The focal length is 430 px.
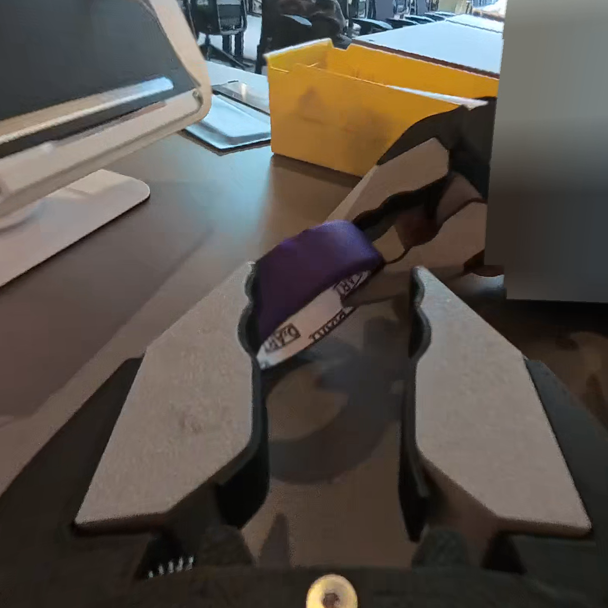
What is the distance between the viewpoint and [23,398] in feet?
0.716

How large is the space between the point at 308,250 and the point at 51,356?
16.0 cm

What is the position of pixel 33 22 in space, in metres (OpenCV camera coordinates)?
(-0.143, -0.150, 0.240)

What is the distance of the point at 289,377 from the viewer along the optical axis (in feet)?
0.808

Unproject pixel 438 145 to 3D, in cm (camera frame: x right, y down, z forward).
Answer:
(7.6, -8.9, 23.2)

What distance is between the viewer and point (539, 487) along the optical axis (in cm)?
6.4

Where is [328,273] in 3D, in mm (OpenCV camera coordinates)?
(11, -13, 173)

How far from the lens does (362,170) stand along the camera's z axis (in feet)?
1.569

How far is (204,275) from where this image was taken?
12.29 inches

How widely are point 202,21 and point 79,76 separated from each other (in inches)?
155.36

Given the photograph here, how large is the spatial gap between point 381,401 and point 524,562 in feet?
0.609

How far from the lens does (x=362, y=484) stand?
199 millimetres

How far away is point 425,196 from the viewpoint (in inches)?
9.07

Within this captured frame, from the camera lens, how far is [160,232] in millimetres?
348

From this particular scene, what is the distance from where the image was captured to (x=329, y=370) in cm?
25.3

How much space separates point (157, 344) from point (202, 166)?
0.398m
